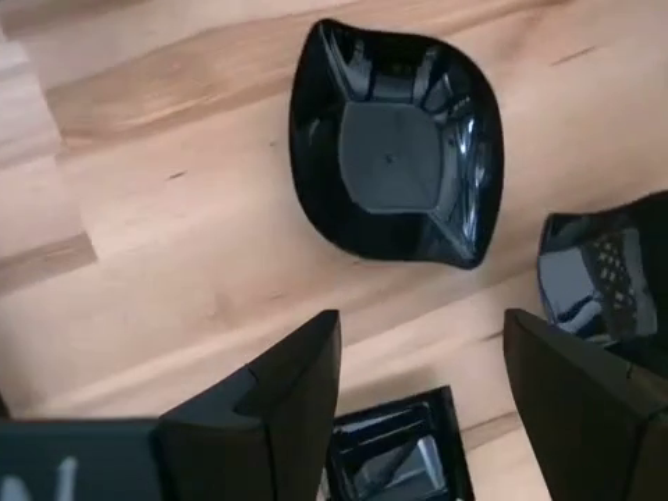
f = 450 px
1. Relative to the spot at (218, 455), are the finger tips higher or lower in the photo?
Higher
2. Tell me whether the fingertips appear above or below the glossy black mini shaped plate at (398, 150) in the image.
Below
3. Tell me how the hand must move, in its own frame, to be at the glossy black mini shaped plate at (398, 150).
Left: 5 millimeters, then up: 34 millimeters, then forward: 80 millimeters
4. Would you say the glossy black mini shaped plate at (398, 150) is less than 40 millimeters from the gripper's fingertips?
No
